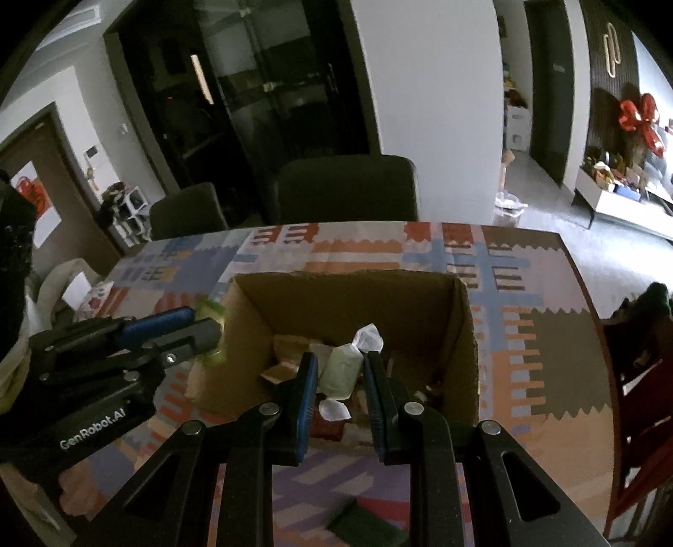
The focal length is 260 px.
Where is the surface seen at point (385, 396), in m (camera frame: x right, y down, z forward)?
(0.016, 0.037, 0.084)

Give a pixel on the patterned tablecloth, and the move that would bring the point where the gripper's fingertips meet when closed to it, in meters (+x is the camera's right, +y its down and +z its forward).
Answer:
(526,337), offset (0.265, 0.031, 0.169)

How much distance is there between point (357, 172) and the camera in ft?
1.815

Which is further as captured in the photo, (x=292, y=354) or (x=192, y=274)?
(x=192, y=274)

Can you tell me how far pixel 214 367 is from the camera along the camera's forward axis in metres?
0.223

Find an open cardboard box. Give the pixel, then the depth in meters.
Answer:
(349,303), 0.262 meters

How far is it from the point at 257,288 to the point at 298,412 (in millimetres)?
214

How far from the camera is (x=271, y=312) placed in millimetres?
303

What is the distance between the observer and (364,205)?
1.892ft

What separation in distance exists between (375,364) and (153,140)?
2051 millimetres

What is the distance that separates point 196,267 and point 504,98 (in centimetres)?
359.2

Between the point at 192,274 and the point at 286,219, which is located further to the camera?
the point at 286,219

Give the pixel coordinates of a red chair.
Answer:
(646, 407)

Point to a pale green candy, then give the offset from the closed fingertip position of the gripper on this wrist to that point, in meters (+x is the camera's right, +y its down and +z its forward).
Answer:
(342,373), offset (0.000, 0.001, -0.016)

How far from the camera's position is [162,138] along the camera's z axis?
129.0cm

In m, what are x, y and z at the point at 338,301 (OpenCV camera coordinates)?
(-0.002, 0.012, 0.262)

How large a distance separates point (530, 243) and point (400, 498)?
491 mm

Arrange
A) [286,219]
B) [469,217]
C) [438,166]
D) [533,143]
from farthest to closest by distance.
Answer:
[533,143] → [469,217] → [438,166] → [286,219]

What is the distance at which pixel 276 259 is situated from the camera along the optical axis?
20.42 inches

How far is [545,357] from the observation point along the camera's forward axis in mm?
269

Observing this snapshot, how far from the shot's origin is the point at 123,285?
637mm
